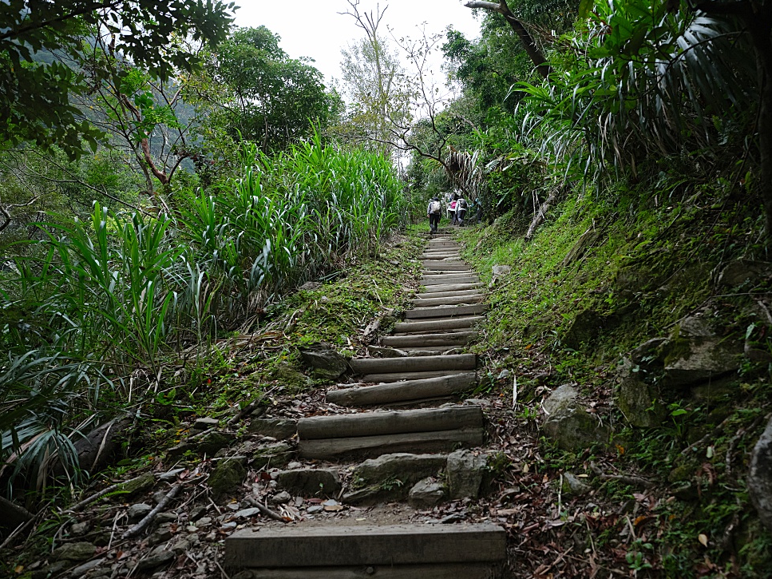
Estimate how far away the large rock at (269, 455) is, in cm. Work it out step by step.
Edges: (252, 458), (294, 452)
Physical size ≈ 23.3 cm
Apparent size = √((294 - 252)² + (458 - 452)²) = 42 px
Focal length ≈ 430 px
Distance from the camera = focal length × physical size / apparent size = 430 × 23.3 / 42 = 238.5 cm
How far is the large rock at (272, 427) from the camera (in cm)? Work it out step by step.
Edges: (248, 428), (296, 428)
Physical size ≈ 28.6 cm
Apparent size = 296 - 248 = 48 px
Distance from the camera = focal length × physical size / apparent size = 430 × 28.6 / 48 = 256.2 cm
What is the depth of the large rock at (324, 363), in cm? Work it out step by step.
Edges: (304, 364), (348, 364)
Physical size ≈ 32.9 cm
Apparent size = 348 - 304 = 44 px
Distance from the camera = focal length × physical size / apparent size = 430 × 32.9 / 44 = 321.5 cm
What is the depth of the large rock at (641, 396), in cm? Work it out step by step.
Edges: (620, 372), (657, 426)
Physical size ≈ 28.1 cm
Apparent size = √((657 - 620)² + (426 - 372)²) = 65 px
Distance from the camera = focal length × physical size / apparent size = 430 × 28.1 / 65 = 185.9 cm
